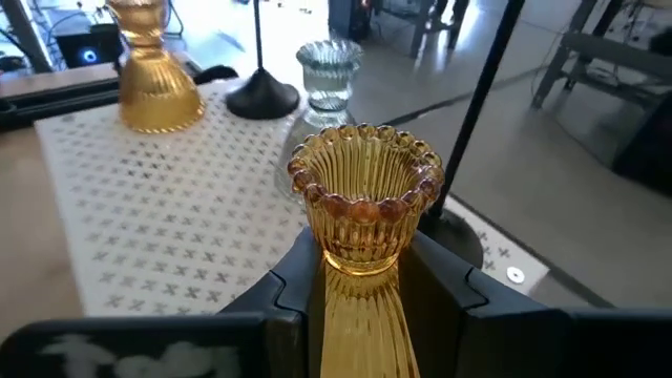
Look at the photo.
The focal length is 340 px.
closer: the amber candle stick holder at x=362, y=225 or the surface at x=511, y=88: The amber candle stick holder at x=362, y=225.
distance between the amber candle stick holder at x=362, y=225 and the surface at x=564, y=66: 3.1 metres.
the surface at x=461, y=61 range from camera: 3.2 metres.
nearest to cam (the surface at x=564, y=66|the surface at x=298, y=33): The surface at x=564, y=66.
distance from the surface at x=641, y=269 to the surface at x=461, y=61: 2.3 metres.
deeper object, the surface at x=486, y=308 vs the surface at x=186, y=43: The surface at x=186, y=43.
